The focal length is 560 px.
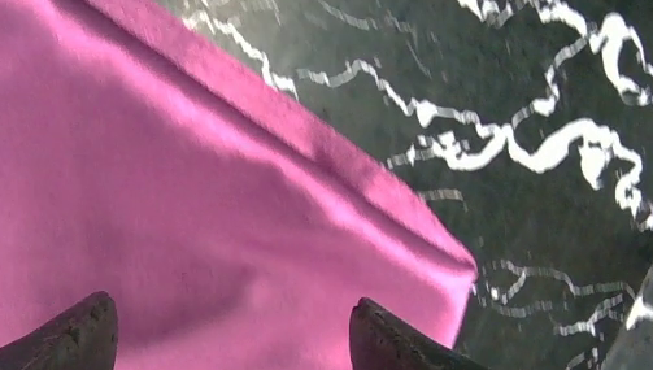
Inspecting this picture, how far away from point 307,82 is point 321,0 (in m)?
0.02

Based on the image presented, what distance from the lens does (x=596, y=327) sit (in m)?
0.30

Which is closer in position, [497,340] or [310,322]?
[310,322]

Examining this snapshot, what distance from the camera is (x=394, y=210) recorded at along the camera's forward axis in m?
0.20

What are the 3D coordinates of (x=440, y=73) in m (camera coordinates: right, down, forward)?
(0.038, -0.038, 0.205)

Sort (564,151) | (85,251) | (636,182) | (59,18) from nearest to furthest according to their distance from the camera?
(59,18)
(85,251)
(564,151)
(636,182)

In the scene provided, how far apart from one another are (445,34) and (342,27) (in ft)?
0.13

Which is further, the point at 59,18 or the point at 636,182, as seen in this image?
the point at 636,182

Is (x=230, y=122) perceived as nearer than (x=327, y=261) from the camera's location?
Yes

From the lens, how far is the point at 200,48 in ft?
0.51

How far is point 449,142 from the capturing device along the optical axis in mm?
215

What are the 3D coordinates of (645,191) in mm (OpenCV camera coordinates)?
(147, 4, 286)

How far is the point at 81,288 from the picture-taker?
0.505ft

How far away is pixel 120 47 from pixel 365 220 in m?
0.09

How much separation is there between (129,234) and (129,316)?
2.7cm

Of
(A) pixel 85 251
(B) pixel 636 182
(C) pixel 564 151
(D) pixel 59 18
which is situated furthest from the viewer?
(B) pixel 636 182

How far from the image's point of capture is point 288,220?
0.17 meters

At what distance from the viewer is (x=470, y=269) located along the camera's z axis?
0.21 meters

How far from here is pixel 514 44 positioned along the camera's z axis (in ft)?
0.72

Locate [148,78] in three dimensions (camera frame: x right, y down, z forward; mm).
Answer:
(-47, -28, 145)

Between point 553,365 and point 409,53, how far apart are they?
184 mm

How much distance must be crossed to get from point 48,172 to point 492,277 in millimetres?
184

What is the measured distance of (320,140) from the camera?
18.0 cm
